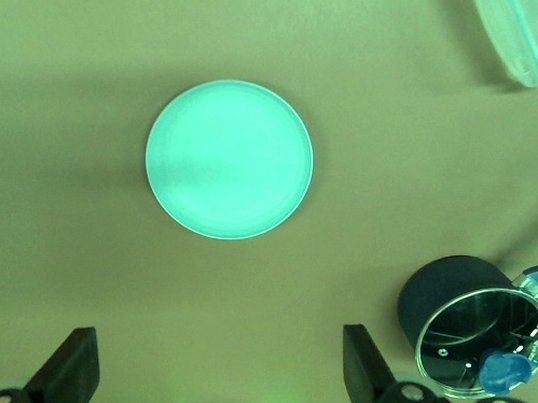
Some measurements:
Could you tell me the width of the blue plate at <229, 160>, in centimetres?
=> approximately 20.7 cm
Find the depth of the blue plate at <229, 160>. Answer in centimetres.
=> approximately 52.4 cm
